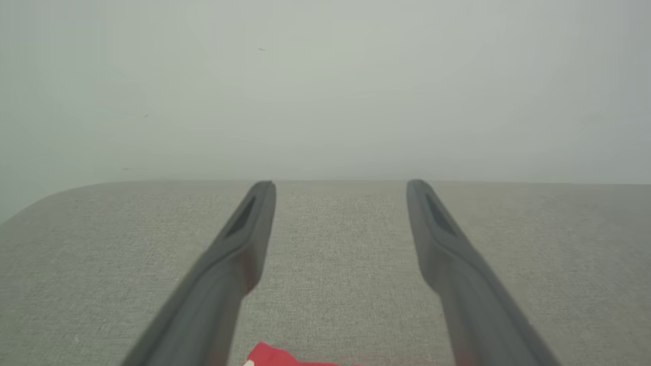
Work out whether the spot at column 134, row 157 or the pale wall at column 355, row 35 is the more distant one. the spot at column 134, row 157
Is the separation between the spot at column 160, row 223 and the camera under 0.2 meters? no
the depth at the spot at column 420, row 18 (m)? 0.524 meters
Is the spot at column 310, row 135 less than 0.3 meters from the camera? no
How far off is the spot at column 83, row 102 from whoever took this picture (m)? 0.598 meters
